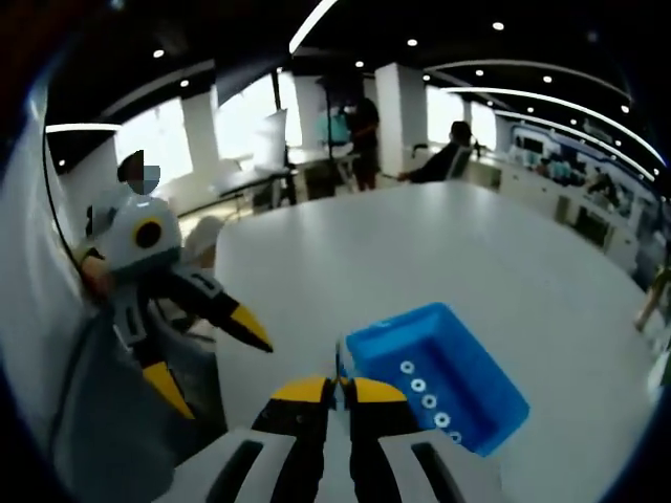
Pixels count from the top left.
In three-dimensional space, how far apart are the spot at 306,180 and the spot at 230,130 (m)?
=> 1.958 metres
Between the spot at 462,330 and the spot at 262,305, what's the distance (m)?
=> 0.290 metres
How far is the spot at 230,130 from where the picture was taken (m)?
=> 3.007 metres
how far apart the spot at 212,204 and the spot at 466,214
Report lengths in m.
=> 4.193 metres
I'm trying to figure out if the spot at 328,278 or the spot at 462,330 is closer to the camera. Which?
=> The spot at 462,330
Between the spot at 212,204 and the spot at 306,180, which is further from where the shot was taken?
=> The spot at 212,204
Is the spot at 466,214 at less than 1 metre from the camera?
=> Yep
